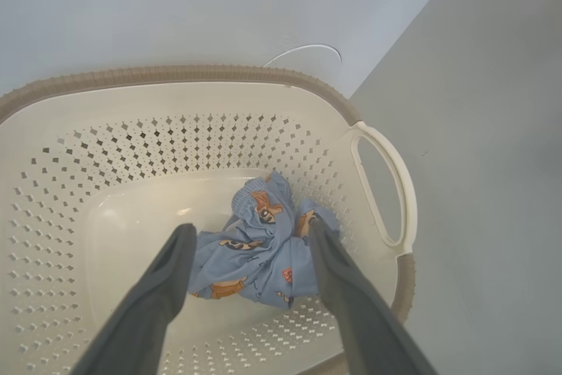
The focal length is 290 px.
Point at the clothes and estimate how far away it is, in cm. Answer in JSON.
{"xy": [255, 255], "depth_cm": 25.4}
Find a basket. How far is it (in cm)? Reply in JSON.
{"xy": [63, 208], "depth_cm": 25.0}
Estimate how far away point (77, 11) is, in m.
0.16
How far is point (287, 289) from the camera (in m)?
0.25
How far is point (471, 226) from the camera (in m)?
0.39
